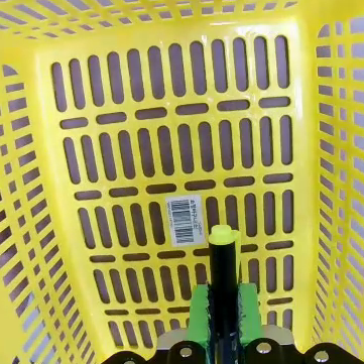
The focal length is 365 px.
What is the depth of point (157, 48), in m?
0.22
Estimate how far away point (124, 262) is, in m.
0.28
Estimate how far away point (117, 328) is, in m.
0.30
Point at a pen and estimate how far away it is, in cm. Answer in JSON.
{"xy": [223, 264], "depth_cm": 14.1}
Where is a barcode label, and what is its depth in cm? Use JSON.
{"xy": [185, 219], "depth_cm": 26.3}
